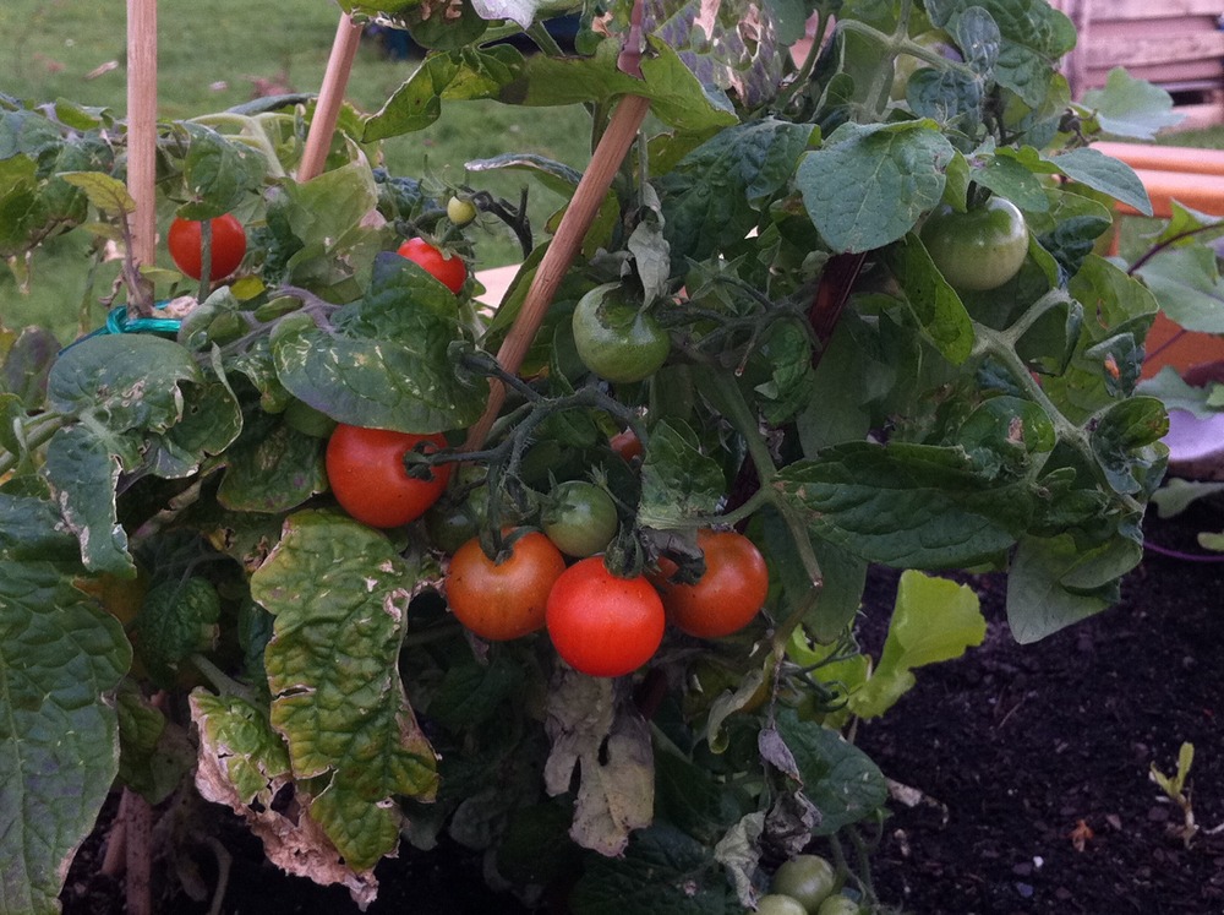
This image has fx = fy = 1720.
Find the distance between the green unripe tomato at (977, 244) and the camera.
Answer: 64.8 cm
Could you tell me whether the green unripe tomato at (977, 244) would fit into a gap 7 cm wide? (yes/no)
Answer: yes
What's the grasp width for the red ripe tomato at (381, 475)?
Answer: 4.7 cm
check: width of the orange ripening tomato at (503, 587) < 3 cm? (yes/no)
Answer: no
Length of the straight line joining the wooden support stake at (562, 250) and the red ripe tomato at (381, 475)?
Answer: 11.3 cm
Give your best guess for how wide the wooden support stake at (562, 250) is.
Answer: 1.0 cm
